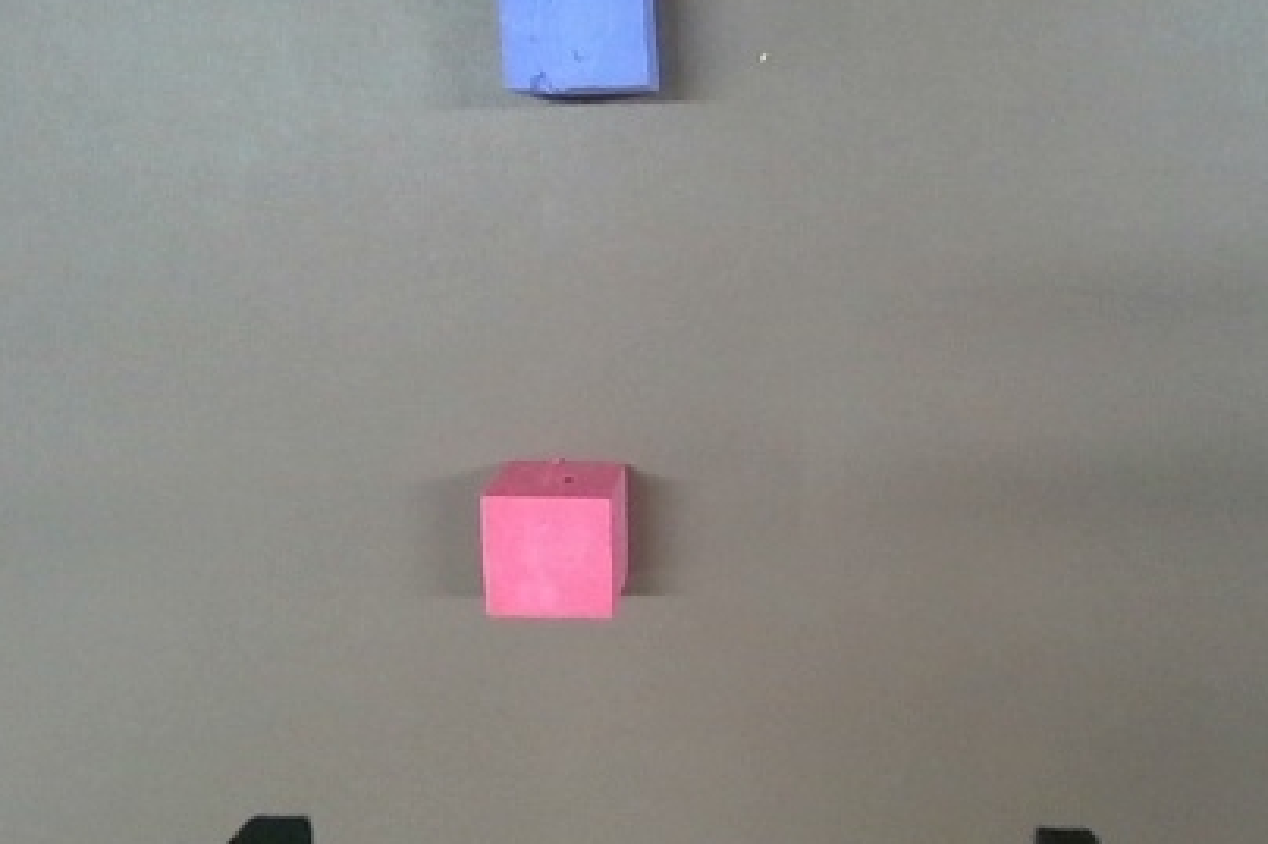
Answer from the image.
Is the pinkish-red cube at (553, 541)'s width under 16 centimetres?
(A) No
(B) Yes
B
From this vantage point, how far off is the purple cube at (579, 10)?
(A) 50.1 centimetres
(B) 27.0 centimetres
A
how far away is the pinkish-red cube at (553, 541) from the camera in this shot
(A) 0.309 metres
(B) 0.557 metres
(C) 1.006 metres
B
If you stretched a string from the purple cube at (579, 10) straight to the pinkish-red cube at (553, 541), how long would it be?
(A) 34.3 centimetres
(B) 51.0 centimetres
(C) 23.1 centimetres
C
